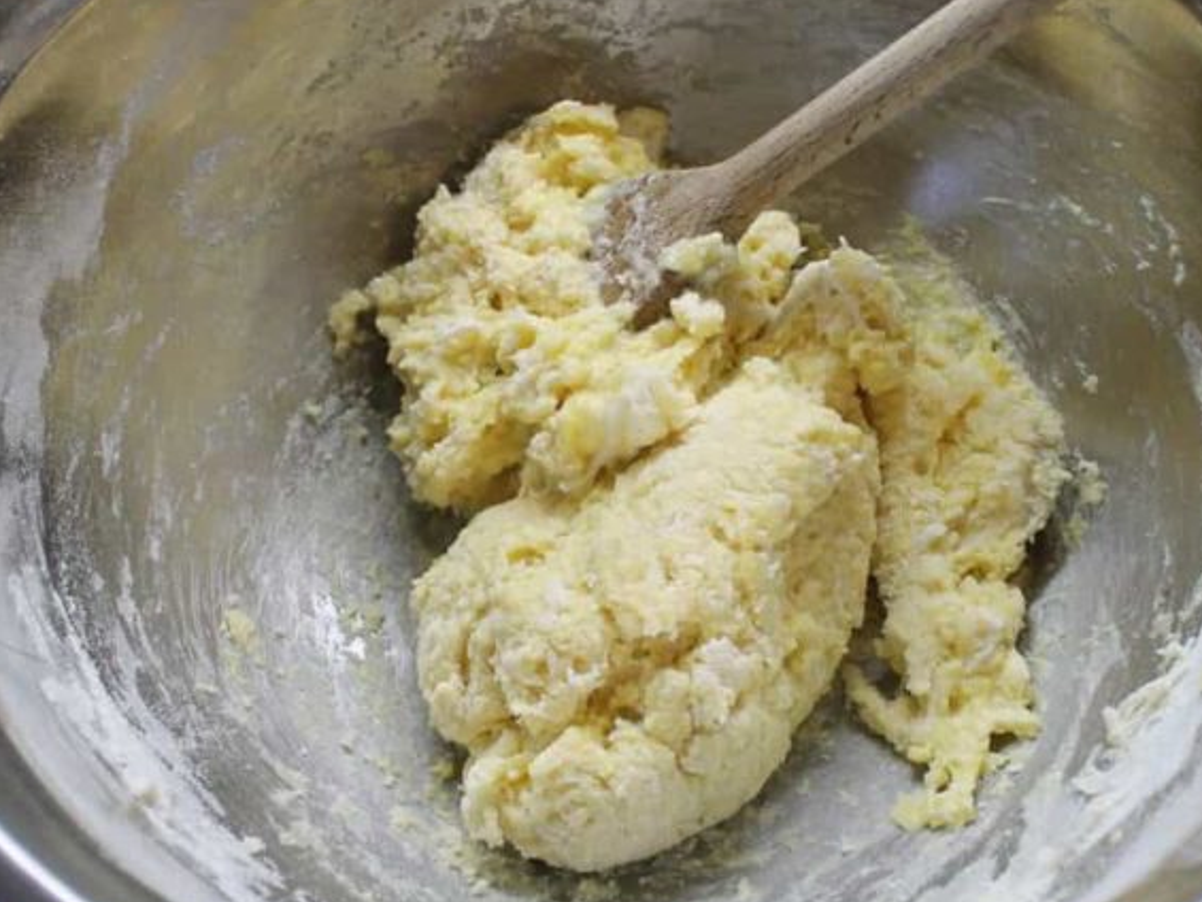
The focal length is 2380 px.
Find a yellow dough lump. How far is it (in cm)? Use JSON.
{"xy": [692, 503], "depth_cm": 50.9}
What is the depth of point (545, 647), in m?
0.499
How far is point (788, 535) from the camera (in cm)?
51.1
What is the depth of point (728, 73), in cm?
58.5
